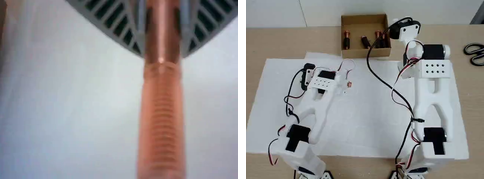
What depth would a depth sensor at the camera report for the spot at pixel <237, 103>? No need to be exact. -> 212 mm
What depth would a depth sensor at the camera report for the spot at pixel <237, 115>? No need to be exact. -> 220 mm
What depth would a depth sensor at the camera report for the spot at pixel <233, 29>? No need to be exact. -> 157 mm
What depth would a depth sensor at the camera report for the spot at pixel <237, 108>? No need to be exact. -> 215 mm
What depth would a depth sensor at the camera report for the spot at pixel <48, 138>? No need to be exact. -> 155 mm
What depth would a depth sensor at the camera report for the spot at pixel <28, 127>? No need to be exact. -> 146 mm
